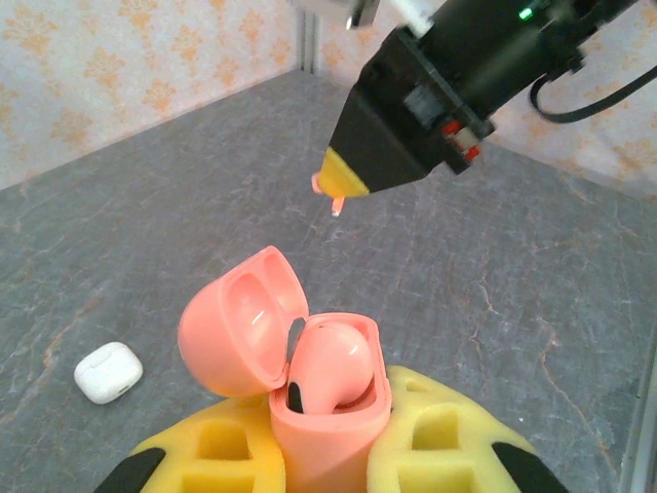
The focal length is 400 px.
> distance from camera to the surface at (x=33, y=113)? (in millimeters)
511
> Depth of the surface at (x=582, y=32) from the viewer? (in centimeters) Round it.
17
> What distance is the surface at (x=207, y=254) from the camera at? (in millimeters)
450
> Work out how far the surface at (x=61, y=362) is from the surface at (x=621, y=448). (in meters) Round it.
0.48
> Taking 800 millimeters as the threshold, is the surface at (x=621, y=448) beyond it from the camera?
no
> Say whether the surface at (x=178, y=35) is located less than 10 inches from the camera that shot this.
no
